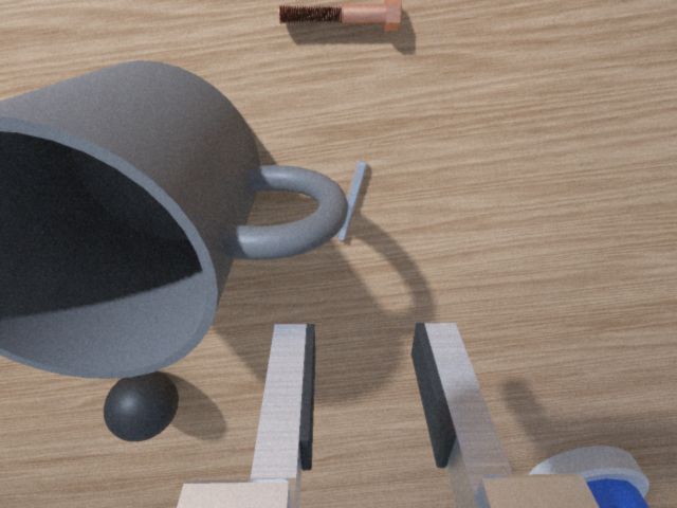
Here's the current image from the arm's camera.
How far back is the ball at (141, 406) relative to the surface at (642, 3), as seen by the camera?
Answer: 70 millimetres.
Say the depth of the mug at (112, 239).
Answer: 170 millimetres.
Which sits in front relative to the camera, the bolt at (346, 14) or the surface at (496, 215)?
Answer: The bolt at (346, 14).
Estimate the distance from the camera to the surface at (343, 116).
Answer: 161 millimetres.
